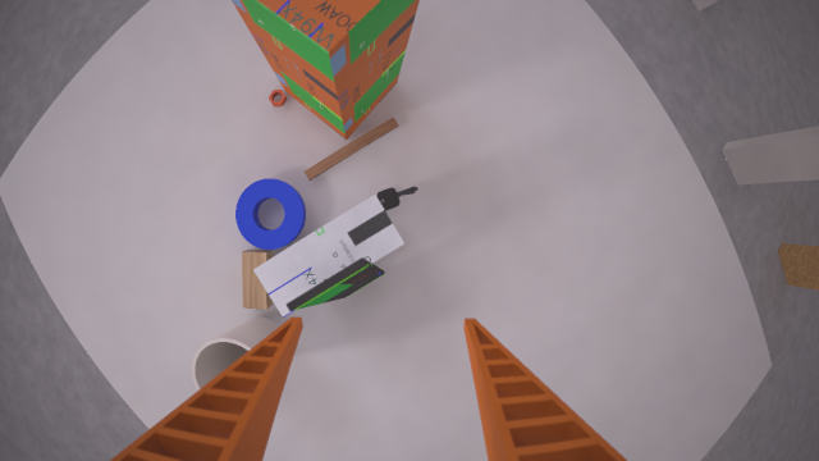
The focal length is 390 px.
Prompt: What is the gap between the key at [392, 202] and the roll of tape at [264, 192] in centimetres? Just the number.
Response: 7.2

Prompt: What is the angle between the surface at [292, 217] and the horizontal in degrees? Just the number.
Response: 0

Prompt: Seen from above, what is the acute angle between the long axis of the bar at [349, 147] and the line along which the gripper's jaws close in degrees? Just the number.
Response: 32

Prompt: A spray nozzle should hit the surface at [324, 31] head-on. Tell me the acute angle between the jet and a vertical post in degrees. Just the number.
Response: 0

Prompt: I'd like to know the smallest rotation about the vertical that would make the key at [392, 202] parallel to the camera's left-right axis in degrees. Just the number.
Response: 20

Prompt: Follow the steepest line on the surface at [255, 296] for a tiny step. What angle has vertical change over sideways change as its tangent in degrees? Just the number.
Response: 0

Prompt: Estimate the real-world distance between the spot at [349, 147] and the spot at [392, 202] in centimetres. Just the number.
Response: 6.9

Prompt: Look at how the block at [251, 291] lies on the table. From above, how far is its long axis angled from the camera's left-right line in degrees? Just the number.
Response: 88

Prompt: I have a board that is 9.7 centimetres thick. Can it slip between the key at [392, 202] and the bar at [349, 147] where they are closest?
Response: Nope.

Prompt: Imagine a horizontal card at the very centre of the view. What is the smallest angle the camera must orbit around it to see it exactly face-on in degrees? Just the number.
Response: 7

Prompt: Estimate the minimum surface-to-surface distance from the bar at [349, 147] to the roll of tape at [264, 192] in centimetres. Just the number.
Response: 1.6

